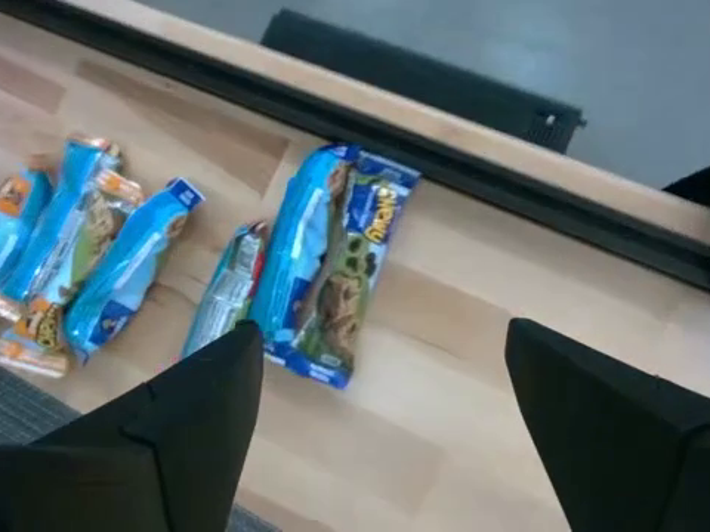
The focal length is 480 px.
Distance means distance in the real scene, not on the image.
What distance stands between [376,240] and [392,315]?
0.155 ft

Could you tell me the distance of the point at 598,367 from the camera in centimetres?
8.1

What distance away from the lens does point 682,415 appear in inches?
2.58

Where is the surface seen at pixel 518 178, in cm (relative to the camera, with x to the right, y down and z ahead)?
(9.0, -4.9, 26.7)

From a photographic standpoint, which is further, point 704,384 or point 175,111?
point 175,111

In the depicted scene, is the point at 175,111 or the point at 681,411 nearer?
the point at 681,411

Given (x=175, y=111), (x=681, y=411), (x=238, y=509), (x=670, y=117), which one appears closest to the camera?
(x=681, y=411)

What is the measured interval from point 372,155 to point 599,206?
0.421 feet

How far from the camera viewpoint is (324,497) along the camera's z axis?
0.935ft

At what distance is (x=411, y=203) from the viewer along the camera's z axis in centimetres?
29.0

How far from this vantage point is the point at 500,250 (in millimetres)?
279

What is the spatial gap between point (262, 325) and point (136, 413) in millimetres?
214

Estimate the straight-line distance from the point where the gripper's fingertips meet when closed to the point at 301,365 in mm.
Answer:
173

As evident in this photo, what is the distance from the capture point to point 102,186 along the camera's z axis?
0.305 meters

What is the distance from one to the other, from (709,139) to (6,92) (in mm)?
1233

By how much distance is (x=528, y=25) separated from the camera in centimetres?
112.0

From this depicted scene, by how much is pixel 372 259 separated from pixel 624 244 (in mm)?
137

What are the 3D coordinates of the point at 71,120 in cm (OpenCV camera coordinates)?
(-19.9, -10.2, 33.4)

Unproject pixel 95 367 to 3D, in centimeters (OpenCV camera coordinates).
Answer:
(-17.1, 6.7, 31.5)

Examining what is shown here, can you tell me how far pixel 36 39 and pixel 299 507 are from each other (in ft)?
1.220

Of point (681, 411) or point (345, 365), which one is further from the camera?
point (345, 365)

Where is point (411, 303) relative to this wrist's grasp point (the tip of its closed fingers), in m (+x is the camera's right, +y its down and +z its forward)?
(0.024, 0.004, 0.176)

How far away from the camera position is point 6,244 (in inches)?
12.17

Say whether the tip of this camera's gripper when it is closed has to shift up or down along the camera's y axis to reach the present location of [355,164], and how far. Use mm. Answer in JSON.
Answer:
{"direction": "up", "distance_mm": 77}

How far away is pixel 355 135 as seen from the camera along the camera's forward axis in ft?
0.928

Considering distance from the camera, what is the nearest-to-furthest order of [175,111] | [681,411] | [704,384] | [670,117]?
[681,411] → [704,384] → [175,111] → [670,117]

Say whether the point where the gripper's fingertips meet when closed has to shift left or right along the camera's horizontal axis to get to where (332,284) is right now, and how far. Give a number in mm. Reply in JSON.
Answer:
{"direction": "left", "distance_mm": 22}
